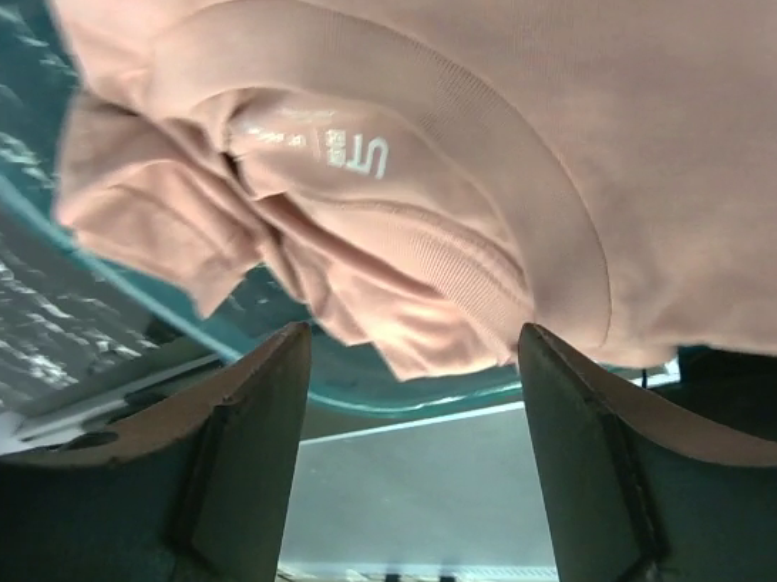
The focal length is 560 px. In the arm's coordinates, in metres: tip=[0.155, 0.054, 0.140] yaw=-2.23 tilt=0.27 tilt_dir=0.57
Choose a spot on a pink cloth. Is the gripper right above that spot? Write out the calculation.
Pink cloth: pixel (589, 130)
Where the gripper would land: (440, 255)
Error right in the image: about 0.036 m
Error up in the image: about 0.045 m
Image right, in the arm's axes = (cos(yaw), sin(yaw)) = (cos(-2.23), sin(-2.23)) = (-0.612, -0.790)
Image up, in the arm's axes = (-sin(yaw), cos(yaw)) = (0.790, -0.612)
Move = error right * image right + error up * image up = 0.036 * (-0.612, -0.790) + 0.045 * (0.790, -0.612) = (0.014, -0.056) m
Goal = tip + move = (0.155, 0.054) + (0.014, -0.056) = (0.169, -0.002) m
Distance to move = sqrt(0.014^2 + (-0.056)^2) = 0.058 m
Lined up (within 0.02 m)? 0.058 >= 0.02, so no
